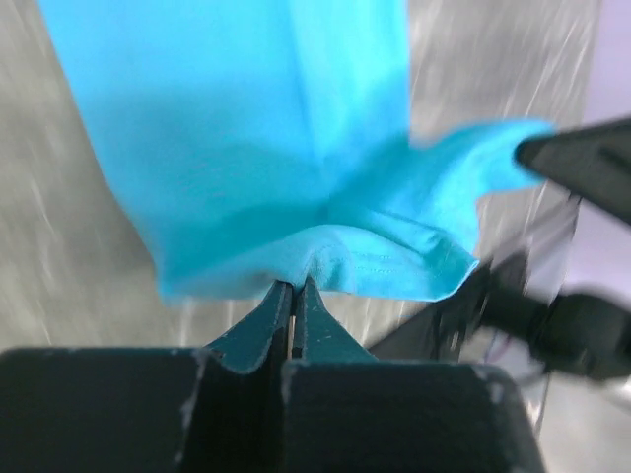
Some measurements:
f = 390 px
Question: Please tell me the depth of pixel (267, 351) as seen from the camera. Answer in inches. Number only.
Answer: 3.0

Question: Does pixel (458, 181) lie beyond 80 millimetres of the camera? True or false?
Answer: True.

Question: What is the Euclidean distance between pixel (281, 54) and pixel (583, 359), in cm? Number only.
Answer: 36.2

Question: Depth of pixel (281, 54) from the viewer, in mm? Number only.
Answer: 210

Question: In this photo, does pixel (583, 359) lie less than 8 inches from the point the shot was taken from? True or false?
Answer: False.

